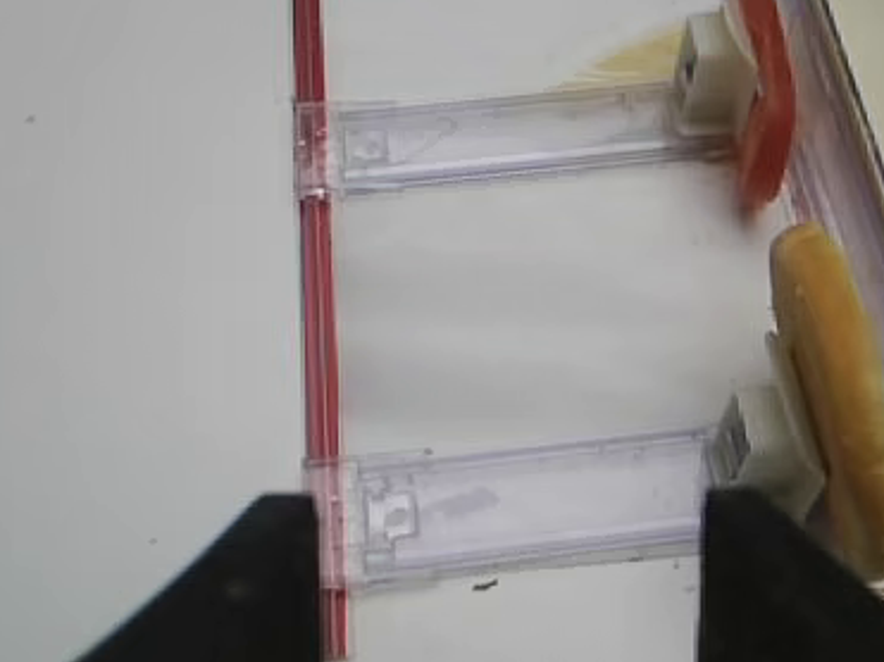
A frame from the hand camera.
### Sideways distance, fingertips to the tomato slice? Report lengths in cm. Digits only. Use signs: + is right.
8.2

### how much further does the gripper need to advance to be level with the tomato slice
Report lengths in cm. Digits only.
24.6

